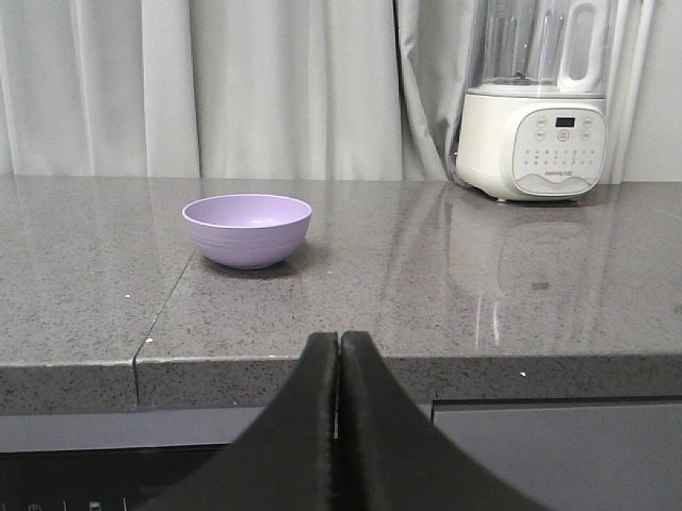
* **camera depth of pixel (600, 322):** 46.7 centimetres.
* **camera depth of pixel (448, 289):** 52.6 centimetres.
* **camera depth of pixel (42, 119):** 94.7 centimetres.
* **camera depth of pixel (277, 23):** 93.1 centimetres.
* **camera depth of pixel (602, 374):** 42.1 centimetres.
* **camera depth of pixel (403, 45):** 94.8 centimetres.
